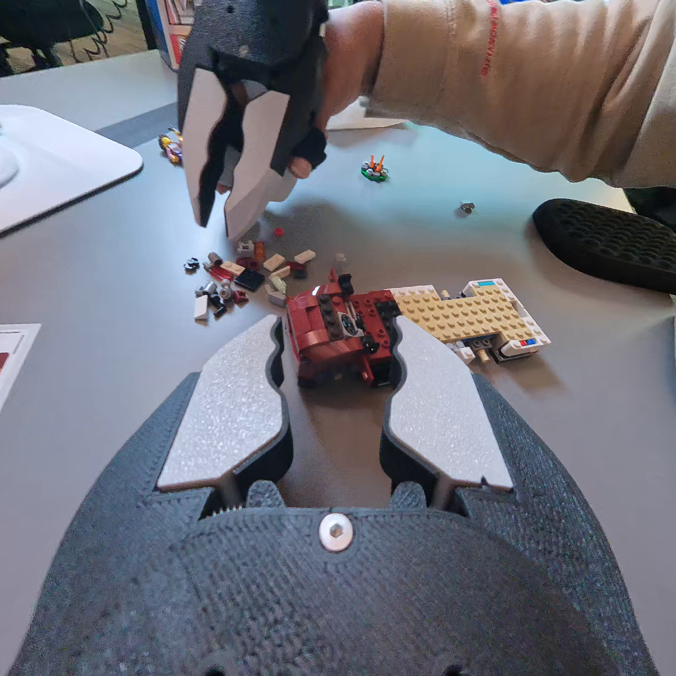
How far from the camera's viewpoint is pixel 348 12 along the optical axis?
0.200m

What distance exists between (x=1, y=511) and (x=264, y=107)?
0.238 meters

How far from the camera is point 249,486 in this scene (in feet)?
0.219

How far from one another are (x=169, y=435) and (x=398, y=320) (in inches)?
3.53

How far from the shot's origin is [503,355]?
204 mm

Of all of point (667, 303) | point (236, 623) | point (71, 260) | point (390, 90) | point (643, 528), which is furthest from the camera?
point (667, 303)

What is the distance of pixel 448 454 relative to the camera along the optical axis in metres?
0.067

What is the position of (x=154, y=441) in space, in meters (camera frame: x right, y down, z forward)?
(-0.045, 0.025, 0.069)

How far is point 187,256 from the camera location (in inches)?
8.44

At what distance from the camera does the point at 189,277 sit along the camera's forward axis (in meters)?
0.203

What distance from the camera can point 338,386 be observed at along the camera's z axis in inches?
6.93

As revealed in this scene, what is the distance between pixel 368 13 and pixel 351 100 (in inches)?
1.96

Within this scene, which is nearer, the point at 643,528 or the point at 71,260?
the point at 643,528

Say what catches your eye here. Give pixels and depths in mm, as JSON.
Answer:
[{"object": "grey table", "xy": [110, 365], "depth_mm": 158}, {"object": "tan studded plate", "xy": [464, 311], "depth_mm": 202}]

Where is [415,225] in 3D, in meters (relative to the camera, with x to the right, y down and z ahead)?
(0.080, -0.116, 0.292)

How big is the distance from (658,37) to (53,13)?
2.276 meters

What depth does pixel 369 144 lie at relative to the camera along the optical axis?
1.262 feet

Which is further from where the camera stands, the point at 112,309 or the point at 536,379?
the point at 536,379
